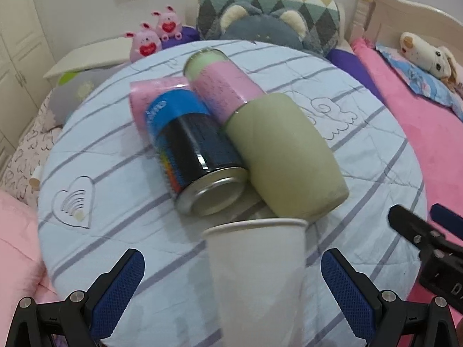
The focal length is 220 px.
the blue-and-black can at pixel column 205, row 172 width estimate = 0.058m
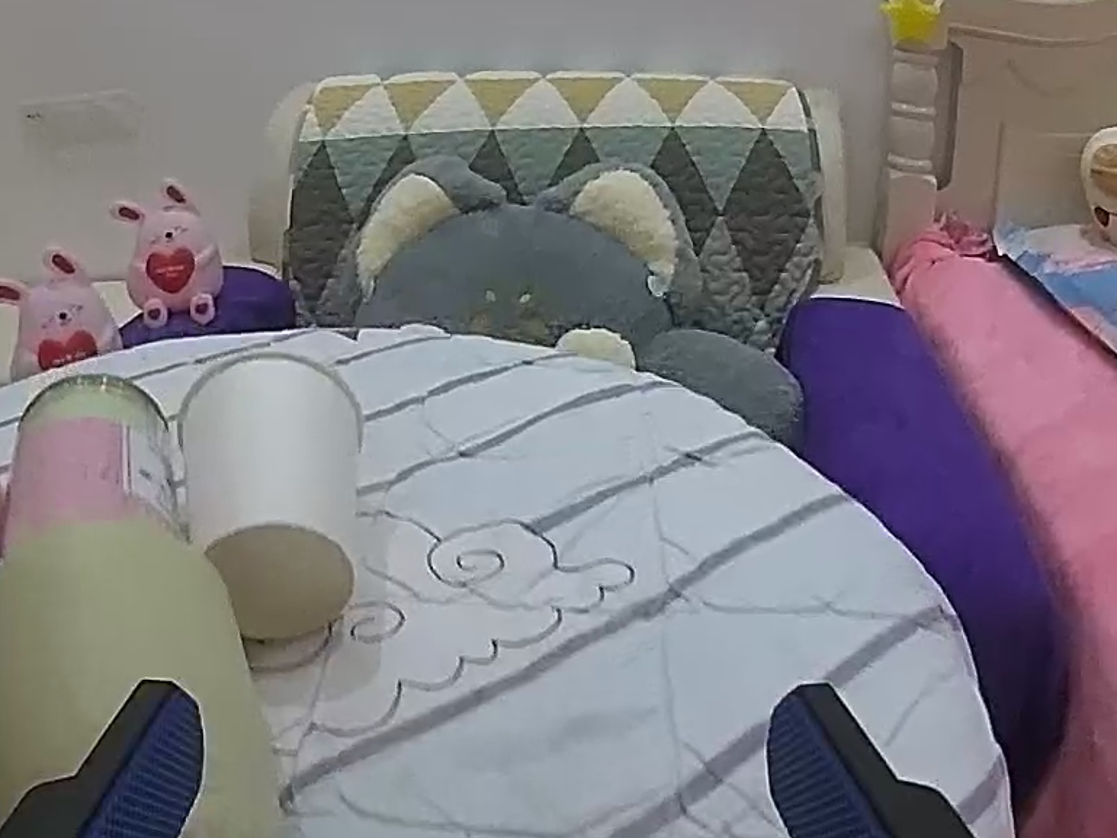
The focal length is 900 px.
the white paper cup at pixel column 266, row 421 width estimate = 0.057m
